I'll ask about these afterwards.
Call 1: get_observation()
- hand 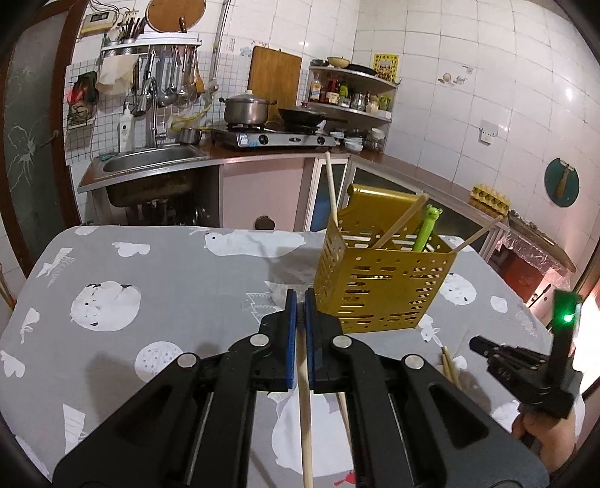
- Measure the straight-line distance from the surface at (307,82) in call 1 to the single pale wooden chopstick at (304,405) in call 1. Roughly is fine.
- 200cm.
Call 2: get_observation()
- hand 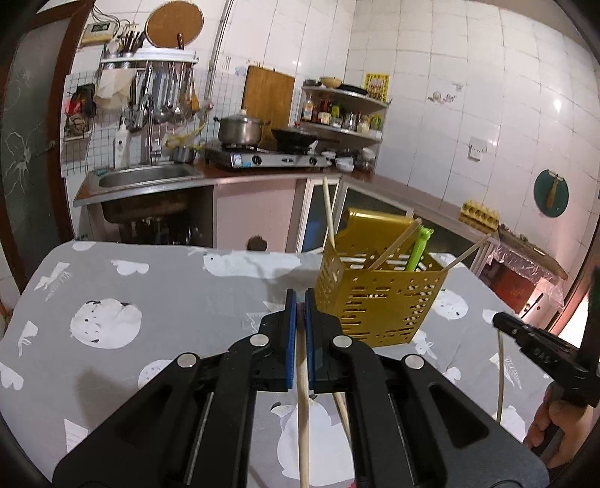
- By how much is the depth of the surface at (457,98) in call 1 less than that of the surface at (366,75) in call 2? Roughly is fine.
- 51cm.
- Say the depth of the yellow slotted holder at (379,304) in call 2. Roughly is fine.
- 25cm.
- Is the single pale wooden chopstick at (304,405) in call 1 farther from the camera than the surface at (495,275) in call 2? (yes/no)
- No.
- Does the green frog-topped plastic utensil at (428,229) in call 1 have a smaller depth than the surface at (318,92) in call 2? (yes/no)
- Yes.
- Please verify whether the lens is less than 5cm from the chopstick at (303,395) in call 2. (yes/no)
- No.
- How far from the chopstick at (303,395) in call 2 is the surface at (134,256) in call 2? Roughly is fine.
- 40cm.
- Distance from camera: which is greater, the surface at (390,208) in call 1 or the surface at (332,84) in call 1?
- The surface at (332,84) in call 1.
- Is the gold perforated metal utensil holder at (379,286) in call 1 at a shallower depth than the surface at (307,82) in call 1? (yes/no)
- Yes.
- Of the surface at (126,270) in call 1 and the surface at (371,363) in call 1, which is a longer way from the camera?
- The surface at (126,270) in call 1.
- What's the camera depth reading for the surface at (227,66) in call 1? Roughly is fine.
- 112cm.
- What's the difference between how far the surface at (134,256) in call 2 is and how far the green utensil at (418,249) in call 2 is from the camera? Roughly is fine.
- 5cm.
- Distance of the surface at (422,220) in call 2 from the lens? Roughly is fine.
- 123cm.
